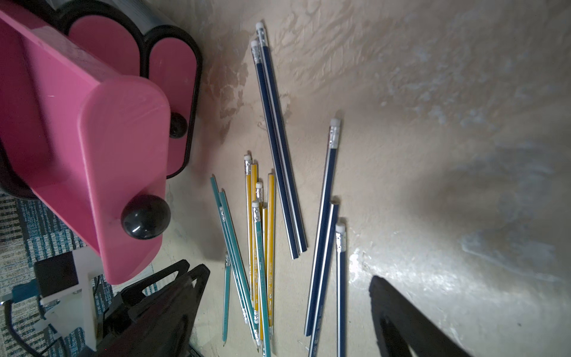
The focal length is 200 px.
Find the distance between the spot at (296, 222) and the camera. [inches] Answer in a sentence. Measured from the camera, the spot at (296, 222) is 7 in away.
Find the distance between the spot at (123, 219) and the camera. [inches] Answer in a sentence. Measured from the camera, the spot at (123, 219) is 6 in away.
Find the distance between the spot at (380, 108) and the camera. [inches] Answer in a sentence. Measured from the camera, the spot at (380, 108) is 5 in away.
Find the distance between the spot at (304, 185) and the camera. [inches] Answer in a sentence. Measured from the camera, the spot at (304, 185) is 7 in away.
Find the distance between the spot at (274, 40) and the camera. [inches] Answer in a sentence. Measured from the camera, the spot at (274, 40) is 7 in away.
